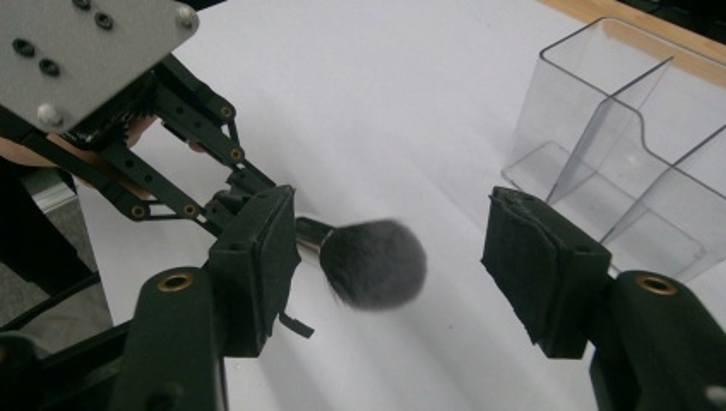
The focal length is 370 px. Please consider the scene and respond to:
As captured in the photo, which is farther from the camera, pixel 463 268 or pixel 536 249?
pixel 463 268

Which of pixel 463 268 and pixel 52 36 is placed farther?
pixel 463 268

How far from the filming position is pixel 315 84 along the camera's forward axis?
35.9 centimetres

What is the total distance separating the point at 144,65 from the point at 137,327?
0.095 m

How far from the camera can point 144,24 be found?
0.116 meters

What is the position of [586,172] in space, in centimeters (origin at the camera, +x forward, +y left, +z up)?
(21.1, -12.9, 2.0)

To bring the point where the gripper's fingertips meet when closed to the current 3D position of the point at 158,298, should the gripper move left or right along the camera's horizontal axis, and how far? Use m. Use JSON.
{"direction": "left", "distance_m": 0.045}

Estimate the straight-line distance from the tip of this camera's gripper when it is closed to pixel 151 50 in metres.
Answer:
0.097

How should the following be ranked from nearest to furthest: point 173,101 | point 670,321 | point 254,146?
point 670,321 < point 173,101 < point 254,146

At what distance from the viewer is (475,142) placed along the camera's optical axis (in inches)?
11.87

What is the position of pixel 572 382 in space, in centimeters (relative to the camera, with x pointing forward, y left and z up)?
(19.9, -11.4, -9.5)

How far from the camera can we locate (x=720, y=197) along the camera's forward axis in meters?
0.158

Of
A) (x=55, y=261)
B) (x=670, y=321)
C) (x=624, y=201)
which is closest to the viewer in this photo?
(x=670, y=321)

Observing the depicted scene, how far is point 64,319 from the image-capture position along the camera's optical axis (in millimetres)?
393

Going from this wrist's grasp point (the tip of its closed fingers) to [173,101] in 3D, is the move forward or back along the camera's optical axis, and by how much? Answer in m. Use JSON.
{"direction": "forward", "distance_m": 0.062}

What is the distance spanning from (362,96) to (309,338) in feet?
0.723

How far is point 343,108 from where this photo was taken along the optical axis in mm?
337

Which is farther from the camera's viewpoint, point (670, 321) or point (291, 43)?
point (291, 43)

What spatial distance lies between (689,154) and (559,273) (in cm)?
16.6

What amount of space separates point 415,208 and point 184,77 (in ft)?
0.552

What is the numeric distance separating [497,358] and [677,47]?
19.3 cm

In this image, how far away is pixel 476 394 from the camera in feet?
0.657

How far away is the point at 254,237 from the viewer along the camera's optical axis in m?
0.075

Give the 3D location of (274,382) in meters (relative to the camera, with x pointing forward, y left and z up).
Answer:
(0.212, 0.049, -0.101)

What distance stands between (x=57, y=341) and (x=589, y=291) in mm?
479

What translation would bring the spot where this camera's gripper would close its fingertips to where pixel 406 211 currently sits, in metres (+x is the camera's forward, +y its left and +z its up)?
(0.158, -0.024, 0.005)

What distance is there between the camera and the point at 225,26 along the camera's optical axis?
428mm
